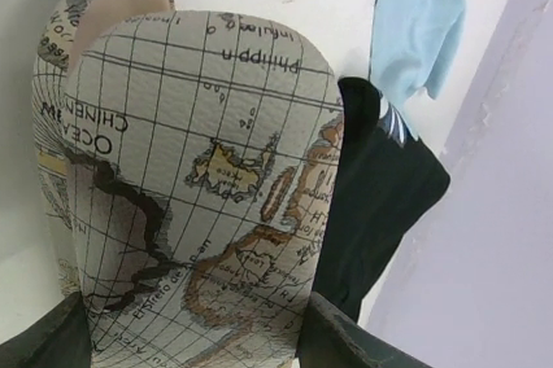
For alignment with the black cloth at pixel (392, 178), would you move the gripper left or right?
Right.

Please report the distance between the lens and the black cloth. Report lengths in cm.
35.6 cm.

